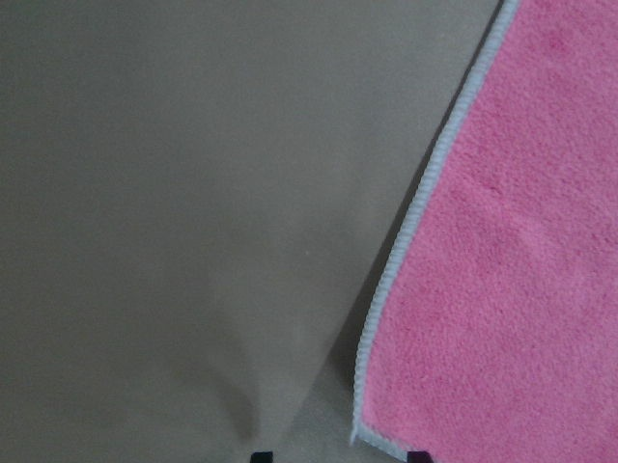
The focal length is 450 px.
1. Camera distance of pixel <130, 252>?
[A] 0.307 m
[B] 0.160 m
[B]
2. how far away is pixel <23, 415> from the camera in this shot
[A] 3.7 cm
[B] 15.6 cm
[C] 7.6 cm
[B]
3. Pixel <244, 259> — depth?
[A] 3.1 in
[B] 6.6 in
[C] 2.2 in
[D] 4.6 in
[B]
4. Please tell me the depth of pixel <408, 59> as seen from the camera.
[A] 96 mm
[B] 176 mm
[B]
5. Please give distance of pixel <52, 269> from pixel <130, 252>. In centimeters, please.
2.6 cm
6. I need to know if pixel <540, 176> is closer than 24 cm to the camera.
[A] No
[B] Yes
[B]
